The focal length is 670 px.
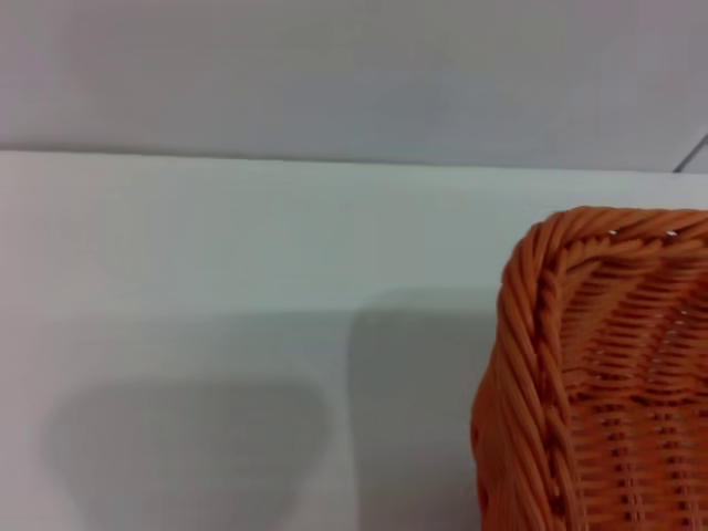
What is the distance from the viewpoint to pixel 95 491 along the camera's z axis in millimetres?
264

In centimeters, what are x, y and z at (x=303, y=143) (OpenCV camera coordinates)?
(-2.3, -6.7, 36.0)

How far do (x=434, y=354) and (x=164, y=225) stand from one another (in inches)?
5.74

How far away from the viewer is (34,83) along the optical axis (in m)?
0.31

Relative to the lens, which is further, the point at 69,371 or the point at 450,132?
the point at 450,132

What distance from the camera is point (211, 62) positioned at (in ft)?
1.02

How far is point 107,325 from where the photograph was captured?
0.30 meters

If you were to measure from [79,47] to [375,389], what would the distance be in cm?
19.9

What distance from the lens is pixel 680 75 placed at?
0.36m

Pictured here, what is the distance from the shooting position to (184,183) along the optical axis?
1.146 feet

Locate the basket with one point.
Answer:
(597,364)

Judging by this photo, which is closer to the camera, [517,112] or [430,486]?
[430,486]

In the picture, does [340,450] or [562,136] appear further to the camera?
[562,136]

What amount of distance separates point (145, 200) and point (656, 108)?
28.2 centimetres

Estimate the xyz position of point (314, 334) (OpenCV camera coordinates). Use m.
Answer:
(-0.015, 0.031, 0.315)

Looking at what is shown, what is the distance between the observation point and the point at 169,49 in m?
0.30

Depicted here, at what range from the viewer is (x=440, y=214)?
0.37m

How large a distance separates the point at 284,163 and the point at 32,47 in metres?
0.13
